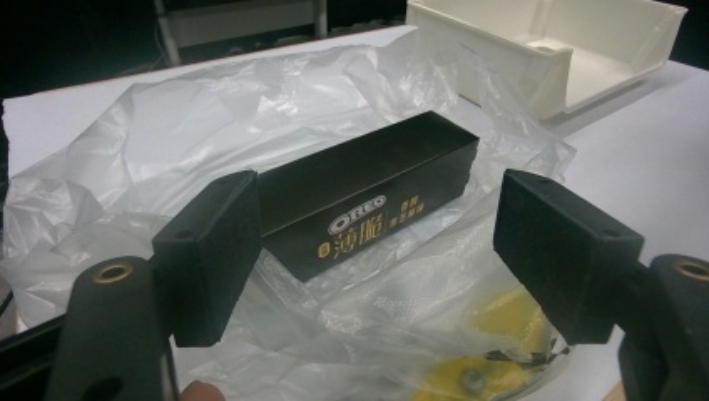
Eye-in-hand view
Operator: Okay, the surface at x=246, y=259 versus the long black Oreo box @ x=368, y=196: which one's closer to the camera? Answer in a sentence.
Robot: Comparing how far the surface at x=246, y=259 and the long black Oreo box @ x=368, y=196 are from the camera, the nearer is the surface at x=246, y=259.
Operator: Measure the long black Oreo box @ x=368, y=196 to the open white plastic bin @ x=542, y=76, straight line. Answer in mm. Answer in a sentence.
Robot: The segment joining the long black Oreo box @ x=368, y=196 and the open white plastic bin @ x=542, y=76 has a length of 232 millimetres.
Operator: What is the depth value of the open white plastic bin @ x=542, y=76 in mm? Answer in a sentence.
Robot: The range from the camera to the open white plastic bin @ x=542, y=76 is 332 millimetres.
